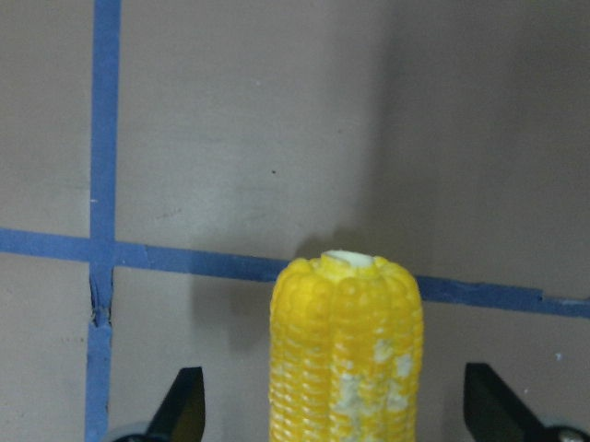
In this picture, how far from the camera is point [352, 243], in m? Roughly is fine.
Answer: 0.17 meters
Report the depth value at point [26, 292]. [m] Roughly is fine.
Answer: 0.18 meters
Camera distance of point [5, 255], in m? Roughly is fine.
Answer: 0.17 meters
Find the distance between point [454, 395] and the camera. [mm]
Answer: 178 millimeters
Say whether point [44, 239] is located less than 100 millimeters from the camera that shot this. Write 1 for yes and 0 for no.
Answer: 0
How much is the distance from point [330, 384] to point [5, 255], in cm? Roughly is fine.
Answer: 14 centimeters
